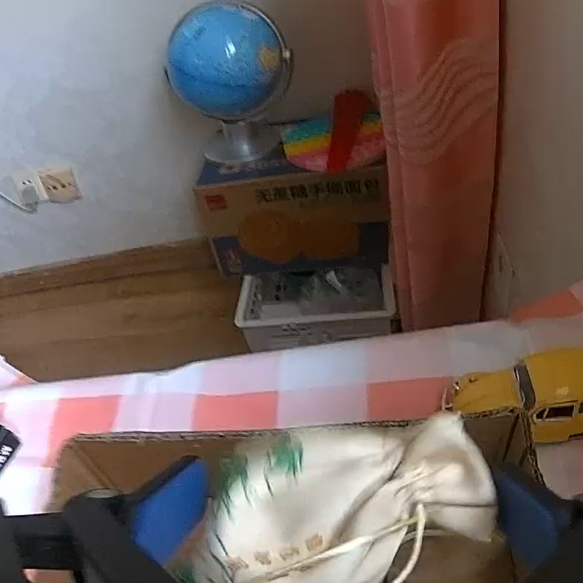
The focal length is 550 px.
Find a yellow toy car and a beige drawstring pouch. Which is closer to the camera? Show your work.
Yellow toy car: pixel (572, 392), depth ≈ 28.2 cm
Beige drawstring pouch: pixel (309, 516), depth ≈ 11.4 cm
Depths: 11.4 < 28.2
Answer: beige drawstring pouch
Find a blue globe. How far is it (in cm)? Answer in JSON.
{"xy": [227, 66], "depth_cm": 75.8}
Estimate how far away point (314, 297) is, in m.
1.026
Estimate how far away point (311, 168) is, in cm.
86.2
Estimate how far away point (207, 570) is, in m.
0.102
